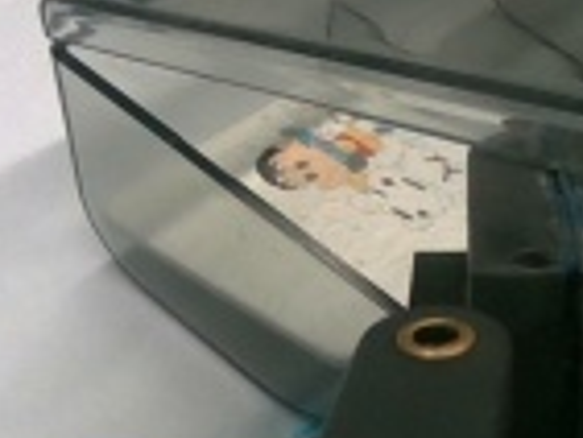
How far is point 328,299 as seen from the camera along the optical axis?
12.5cm

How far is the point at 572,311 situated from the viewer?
3.24 inches

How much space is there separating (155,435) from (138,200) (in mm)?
38

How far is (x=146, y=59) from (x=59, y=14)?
0.01 m

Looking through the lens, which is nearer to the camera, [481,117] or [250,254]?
[481,117]

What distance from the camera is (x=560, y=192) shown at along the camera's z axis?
0.314 ft

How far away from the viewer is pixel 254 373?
0.516ft

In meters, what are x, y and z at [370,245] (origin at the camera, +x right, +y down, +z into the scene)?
(0.014, 0.005, 0.152)

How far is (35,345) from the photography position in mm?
161

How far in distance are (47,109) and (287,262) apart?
8.9 cm

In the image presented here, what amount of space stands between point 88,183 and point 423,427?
4.12 inches

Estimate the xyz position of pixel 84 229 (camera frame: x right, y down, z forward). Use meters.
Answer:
(-0.037, 0.002, 0.178)

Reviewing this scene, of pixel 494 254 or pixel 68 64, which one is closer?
pixel 494 254

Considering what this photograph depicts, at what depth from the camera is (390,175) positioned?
0.17 m

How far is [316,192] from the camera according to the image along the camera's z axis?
16.3cm

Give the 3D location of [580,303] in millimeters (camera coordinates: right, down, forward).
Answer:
(27, 8, 82)

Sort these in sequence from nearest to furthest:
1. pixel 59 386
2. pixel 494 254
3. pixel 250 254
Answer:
1. pixel 494 254
2. pixel 250 254
3. pixel 59 386

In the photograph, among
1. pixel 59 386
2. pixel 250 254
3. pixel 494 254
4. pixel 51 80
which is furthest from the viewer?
pixel 51 80

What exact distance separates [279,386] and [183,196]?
3.7cm

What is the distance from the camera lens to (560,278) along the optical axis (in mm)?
82

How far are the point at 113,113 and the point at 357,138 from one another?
5.2cm

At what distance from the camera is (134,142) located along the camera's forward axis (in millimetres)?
138
